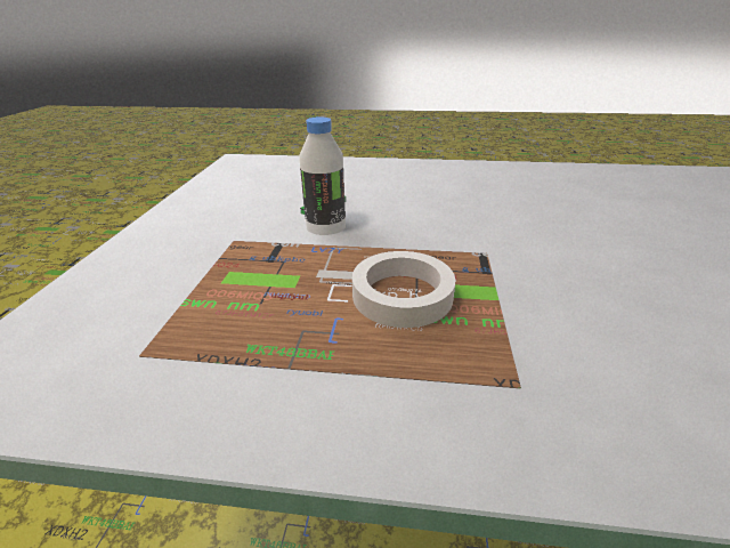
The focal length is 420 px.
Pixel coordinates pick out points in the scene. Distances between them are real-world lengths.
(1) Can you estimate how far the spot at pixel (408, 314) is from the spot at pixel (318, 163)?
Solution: 23.2 cm
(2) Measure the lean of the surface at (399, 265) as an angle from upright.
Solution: 0°
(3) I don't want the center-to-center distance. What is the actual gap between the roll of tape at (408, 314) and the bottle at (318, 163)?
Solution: 11.4 cm
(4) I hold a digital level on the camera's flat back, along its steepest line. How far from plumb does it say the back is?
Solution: 33°
